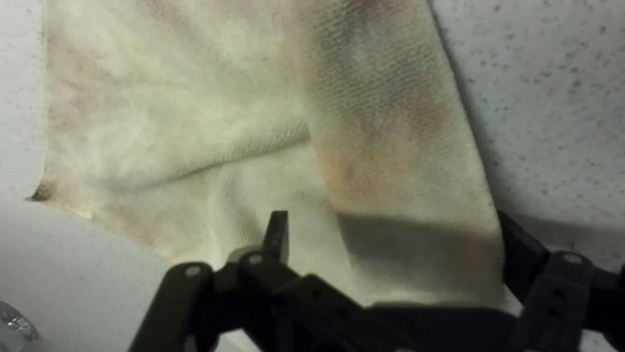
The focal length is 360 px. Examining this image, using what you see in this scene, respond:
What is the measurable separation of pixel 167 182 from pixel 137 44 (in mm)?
78

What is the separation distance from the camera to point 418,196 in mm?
152

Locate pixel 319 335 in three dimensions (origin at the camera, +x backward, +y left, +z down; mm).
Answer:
(-82, -1, 36)

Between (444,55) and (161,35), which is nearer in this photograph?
(444,55)

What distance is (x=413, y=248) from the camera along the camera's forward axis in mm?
163

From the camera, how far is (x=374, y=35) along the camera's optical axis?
0.13 meters

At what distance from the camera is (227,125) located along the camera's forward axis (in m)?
0.17

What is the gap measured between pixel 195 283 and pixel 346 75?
0.09 metres

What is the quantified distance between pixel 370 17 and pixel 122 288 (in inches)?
12.62

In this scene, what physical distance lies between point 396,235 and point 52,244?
1.061ft

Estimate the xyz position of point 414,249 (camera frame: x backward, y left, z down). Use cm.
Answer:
(-16.3, -4.6, 3.3)

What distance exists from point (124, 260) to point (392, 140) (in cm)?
25.5

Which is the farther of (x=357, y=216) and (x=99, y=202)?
(x=99, y=202)

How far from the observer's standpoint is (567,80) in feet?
0.39

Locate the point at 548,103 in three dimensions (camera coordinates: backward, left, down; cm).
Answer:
(-12.5, -8.2, -2.5)

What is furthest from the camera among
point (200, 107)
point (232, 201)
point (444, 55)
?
point (232, 201)

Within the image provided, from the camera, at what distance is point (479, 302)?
158 mm

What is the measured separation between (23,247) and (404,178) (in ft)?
1.28

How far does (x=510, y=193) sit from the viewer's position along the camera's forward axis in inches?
5.81

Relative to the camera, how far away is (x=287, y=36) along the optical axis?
0.14 meters

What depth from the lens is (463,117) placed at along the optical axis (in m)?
0.14

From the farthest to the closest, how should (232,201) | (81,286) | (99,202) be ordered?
1. (81,286)
2. (99,202)
3. (232,201)
